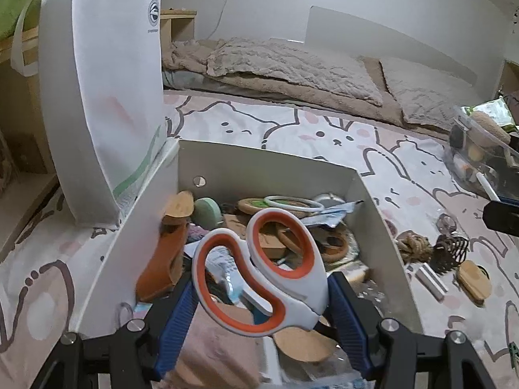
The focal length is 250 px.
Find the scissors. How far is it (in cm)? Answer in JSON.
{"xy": [295, 293], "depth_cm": 10.9}
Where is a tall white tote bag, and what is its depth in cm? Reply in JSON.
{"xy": [98, 51], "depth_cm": 18.9}
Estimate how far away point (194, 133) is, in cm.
55.7
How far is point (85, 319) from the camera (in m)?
0.126
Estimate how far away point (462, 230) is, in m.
0.437
